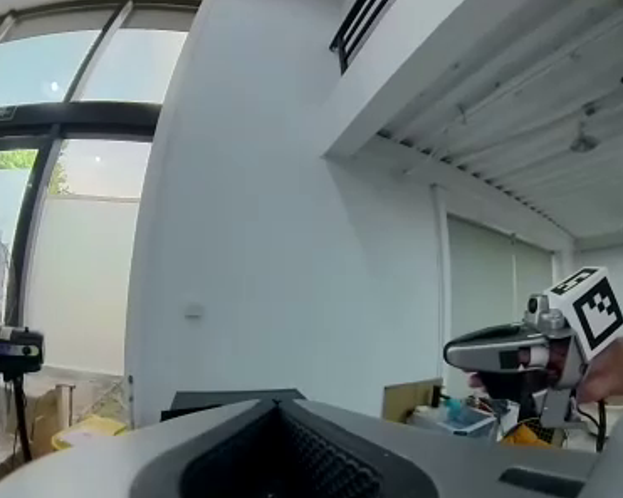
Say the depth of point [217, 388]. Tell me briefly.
The picture puts point [217, 388] at a depth of 1.25 m.
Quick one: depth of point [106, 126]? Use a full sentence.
From the viewpoint of this photo, point [106, 126] is 1.49 m away.
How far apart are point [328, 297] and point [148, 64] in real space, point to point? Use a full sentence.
Measured point to point, point [328, 297] and point [148, 64] are 2.54 m apart.
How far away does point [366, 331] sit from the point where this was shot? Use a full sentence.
In this image, the depth of point [366, 331] is roughly 1.70 m.
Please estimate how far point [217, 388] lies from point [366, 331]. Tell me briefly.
The estimated distance from point [366, 331] to point [217, 388] is 1.05 m.
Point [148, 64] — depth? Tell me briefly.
The range from the camera to point [148, 64] is 1.77 m.
